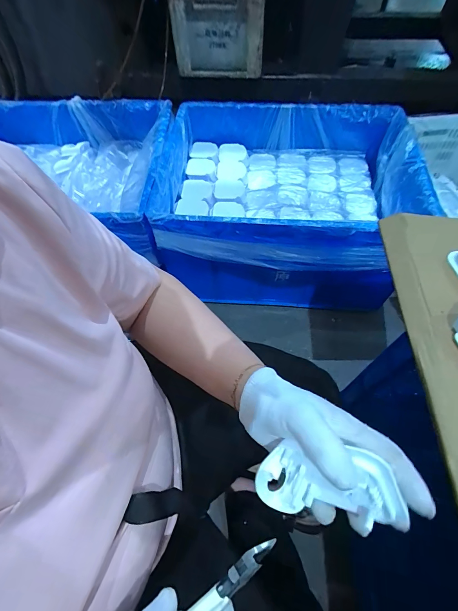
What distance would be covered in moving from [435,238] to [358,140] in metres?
0.692

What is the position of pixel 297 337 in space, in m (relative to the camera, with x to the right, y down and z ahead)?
(0.231, 0.111, 0.994)

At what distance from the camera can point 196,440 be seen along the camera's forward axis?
1.380ft

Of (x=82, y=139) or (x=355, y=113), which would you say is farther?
(x=82, y=139)

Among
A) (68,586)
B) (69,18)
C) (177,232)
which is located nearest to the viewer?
(68,586)

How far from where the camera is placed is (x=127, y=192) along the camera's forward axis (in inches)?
34.50

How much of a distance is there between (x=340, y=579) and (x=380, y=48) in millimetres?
2205

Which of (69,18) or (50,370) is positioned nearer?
(50,370)

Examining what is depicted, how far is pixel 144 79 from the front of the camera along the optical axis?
1.552 metres

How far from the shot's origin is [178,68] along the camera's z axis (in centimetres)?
146.8

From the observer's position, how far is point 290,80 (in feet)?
4.917

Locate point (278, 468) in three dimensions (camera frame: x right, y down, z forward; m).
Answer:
(0.041, 0.134, 0.235)

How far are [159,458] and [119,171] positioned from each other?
999 millimetres

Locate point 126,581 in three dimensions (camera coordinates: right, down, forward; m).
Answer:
(-0.087, 0.235, 0.241)

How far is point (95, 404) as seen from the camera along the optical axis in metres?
0.220

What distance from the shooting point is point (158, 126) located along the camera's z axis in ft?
3.114

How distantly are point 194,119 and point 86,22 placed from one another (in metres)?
0.789

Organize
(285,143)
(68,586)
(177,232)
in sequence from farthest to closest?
1. (285,143)
2. (177,232)
3. (68,586)

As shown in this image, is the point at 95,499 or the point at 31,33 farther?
the point at 31,33

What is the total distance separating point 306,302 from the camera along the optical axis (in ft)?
3.288

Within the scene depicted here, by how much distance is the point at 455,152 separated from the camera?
3.405ft

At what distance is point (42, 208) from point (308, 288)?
818 millimetres

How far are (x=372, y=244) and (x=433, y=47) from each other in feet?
4.336
